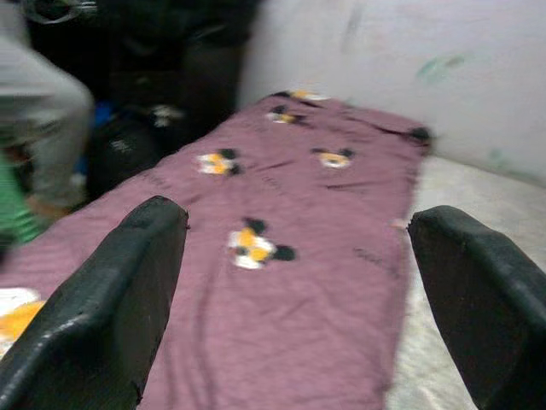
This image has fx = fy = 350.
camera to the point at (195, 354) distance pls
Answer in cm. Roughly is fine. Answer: 44
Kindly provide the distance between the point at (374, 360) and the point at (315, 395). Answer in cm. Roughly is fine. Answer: 10
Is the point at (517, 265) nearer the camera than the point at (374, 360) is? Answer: Yep
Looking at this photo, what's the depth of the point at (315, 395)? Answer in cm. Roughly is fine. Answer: 42
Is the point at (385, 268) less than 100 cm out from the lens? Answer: Yep
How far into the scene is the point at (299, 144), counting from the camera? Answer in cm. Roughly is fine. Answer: 101
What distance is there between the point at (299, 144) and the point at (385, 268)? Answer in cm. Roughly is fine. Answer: 49
